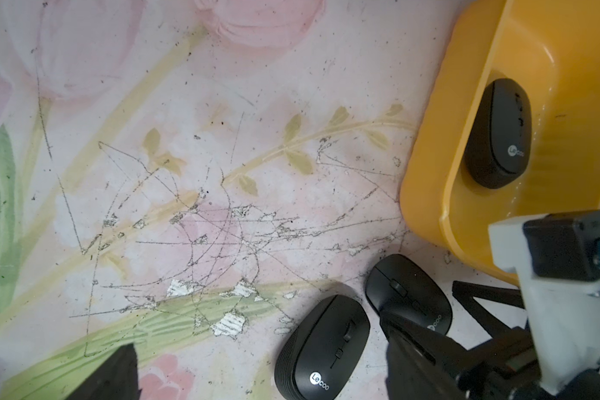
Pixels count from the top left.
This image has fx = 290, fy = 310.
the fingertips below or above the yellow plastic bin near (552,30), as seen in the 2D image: below
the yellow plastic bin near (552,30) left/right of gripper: right
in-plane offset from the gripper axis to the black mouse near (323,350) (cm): right: 4.7, then down: 12.3
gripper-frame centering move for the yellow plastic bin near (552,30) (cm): right: 28.2, then up: 9.8
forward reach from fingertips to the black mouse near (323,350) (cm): 9.7
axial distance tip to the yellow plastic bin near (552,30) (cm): 25.9
